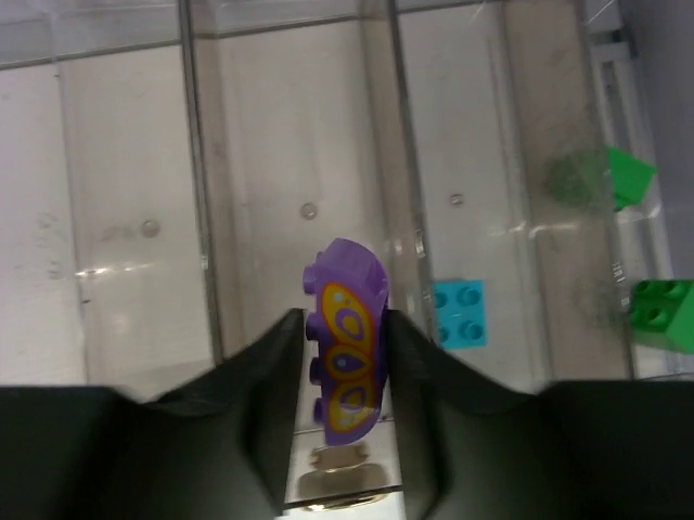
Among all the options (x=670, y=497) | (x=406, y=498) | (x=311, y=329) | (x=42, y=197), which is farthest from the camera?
(x=42, y=197)

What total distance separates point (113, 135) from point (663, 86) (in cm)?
30.1

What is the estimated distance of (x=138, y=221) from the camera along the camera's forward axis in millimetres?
210

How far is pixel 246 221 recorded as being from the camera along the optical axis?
0.21 metres

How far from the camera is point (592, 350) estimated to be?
0.19 m

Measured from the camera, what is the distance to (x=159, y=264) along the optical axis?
210 millimetres

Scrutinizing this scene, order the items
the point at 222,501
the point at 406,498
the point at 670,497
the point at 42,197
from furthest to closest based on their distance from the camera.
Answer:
the point at 42,197, the point at 406,498, the point at 222,501, the point at 670,497

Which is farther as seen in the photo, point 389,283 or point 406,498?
point 389,283

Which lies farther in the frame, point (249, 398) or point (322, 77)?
point (322, 77)

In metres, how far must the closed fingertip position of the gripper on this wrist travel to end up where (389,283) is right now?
0.07

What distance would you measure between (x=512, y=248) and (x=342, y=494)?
147 mm

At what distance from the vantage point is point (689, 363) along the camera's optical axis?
234 mm

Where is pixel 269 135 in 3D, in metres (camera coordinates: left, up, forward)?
(0.038, 0.063, 0.218)

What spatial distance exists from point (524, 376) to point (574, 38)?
162mm

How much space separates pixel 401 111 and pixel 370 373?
0.10 metres

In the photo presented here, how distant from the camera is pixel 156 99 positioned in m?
0.21

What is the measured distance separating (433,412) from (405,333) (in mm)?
51

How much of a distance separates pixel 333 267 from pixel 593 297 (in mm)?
132

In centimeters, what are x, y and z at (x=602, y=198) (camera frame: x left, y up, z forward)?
(-10.6, 2.4, 17.3)

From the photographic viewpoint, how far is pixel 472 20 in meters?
0.23

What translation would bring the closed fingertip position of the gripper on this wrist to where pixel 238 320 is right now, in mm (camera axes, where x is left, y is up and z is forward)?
(51, -9, 59)

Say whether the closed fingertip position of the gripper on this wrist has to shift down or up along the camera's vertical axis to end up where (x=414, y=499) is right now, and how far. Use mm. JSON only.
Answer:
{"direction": "down", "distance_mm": 29}

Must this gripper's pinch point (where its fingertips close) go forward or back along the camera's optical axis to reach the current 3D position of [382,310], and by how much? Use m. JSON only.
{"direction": "back", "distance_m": 0.021}

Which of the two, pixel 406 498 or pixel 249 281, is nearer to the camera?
pixel 406 498

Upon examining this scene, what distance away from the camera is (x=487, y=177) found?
22.8 centimetres

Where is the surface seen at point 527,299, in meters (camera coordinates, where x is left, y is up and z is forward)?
(-0.098, -0.022, 0.226)

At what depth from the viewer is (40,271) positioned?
8.07 inches
